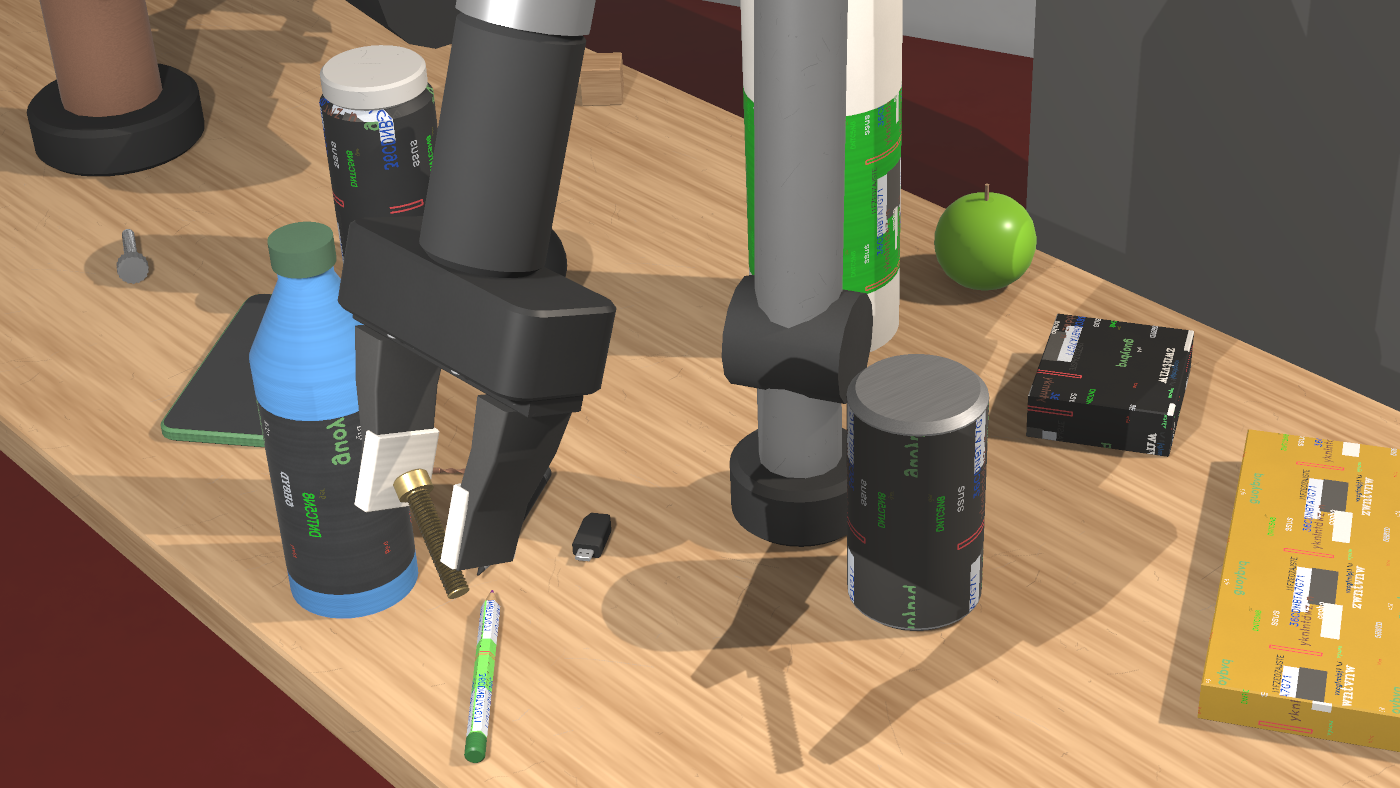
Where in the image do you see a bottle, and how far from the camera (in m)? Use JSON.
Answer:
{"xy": [321, 439], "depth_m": 1.032}

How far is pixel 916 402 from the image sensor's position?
101.2 cm

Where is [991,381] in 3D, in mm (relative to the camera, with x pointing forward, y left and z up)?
(1246, -165, 7)

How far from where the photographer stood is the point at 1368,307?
8.341 ft

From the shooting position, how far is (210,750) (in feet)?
7.699

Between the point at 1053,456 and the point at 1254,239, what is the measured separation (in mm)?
1538

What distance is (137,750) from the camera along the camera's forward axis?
2351 mm

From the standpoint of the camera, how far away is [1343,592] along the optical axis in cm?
104.3

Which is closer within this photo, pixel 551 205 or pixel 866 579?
pixel 551 205

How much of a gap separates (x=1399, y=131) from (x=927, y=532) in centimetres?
157.5

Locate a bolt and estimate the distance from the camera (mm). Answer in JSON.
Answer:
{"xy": [429, 524], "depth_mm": 736}

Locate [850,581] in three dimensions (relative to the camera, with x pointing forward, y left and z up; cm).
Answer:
(107.5, -7.3, -9.1)

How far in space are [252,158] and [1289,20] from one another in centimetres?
137.9

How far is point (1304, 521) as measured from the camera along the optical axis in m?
1.091

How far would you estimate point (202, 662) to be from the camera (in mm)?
2469

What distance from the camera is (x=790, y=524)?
1.113 meters

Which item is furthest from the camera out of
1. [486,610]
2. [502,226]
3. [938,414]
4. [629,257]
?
[629,257]

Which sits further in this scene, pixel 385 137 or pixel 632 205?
pixel 632 205

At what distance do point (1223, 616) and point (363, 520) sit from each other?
16.18 inches
